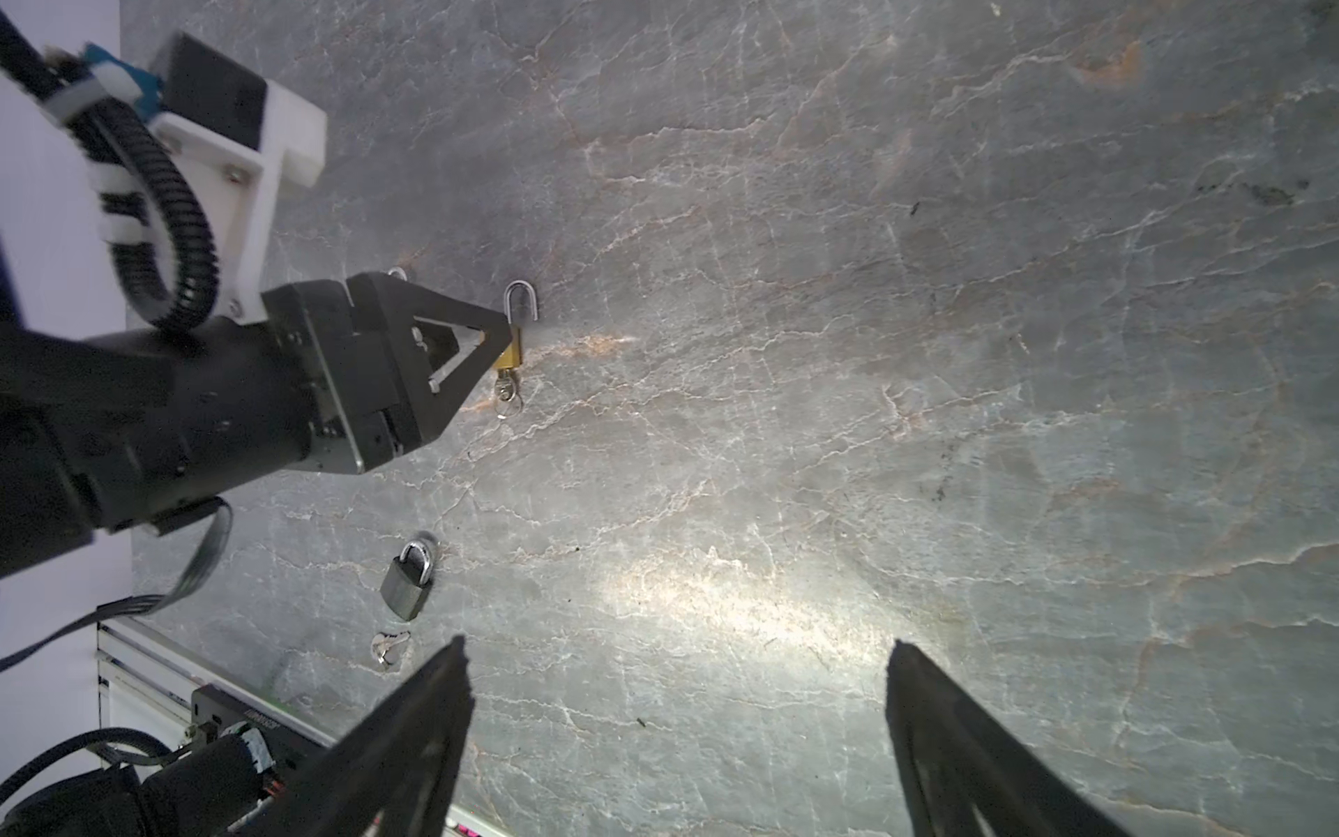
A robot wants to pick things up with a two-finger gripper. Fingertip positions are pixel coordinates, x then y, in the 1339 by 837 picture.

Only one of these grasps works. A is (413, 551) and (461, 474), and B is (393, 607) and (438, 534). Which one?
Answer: B

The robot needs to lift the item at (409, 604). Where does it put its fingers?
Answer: [[393, 548], [440, 599]]

